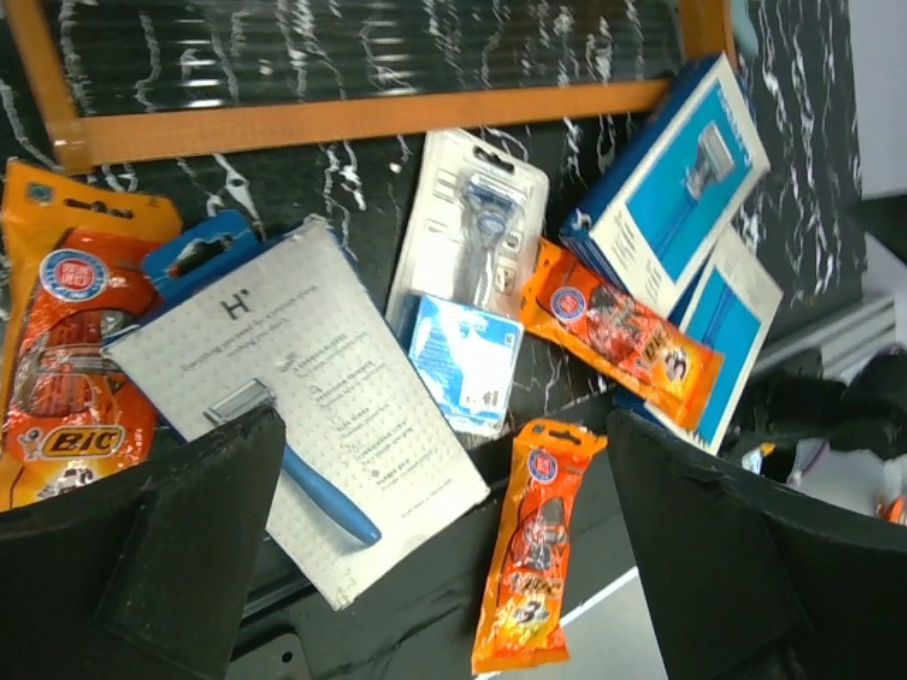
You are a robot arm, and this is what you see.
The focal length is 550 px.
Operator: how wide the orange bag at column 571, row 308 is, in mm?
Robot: 58mm
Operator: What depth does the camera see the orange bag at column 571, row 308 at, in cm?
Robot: 39.7cm
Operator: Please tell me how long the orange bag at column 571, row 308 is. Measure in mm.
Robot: 164mm
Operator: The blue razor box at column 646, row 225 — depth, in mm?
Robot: 414mm
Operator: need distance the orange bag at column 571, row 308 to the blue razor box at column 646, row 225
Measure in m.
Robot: 0.089m
